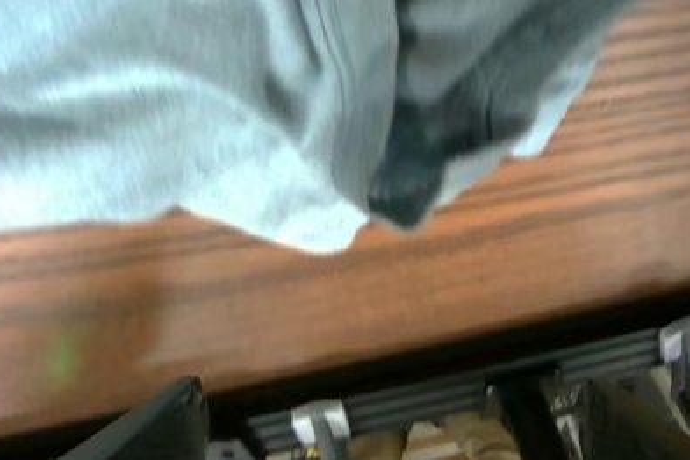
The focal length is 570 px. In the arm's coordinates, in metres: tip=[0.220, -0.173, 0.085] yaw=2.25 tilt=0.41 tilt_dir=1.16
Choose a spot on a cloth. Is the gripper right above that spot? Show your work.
Cloth: pixel (271, 58)
Where the gripper would land: (329, 77)
Offset right in the picture ≈ -0.015 m
Offset up in the picture ≈ 0.007 m
Picture right, in the arm's axes = (cos(yaw), sin(yaw)) = (cos(2.25), sin(2.25)) = (-0.628, 0.778)
Picture up, in the arm's axes = (-sin(yaw), cos(yaw)) = (-0.778, -0.628)
Move = offset right * picture right + offset up * picture up = -0.015 * (-0.628, 0.778) + 0.007 * (-0.778, -0.628) = (0.004, -0.016) m
New position = tip + move = (0.220, -0.173) + (0.004, -0.016) = (0.224, -0.189) m
Length of the move = sqrt(0.004^2 + (-0.016)^2) = 0.016 m
Lined up (within 0.02 m)? 0.016 < 0.02, so yes
